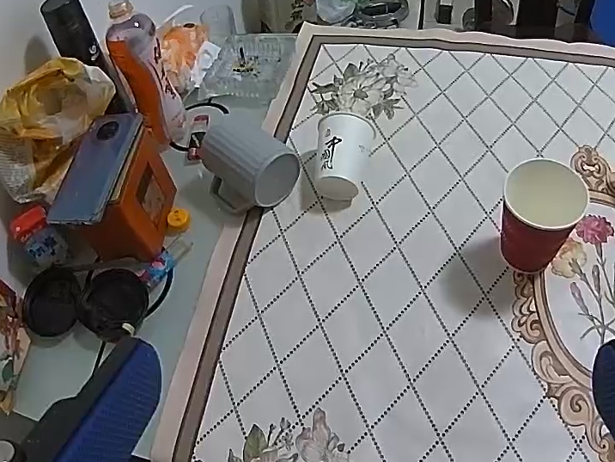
**Which half, bottom or top, does the yellow bag at [37, 121] occupy after the frame is given a three-quarter turn anticlockwise?**
Top.

**Suppose the image were accidentally flipped top-to-bottom. On which side of centre would the yellow bag at [37, 121] then be, left or right?**
Left.

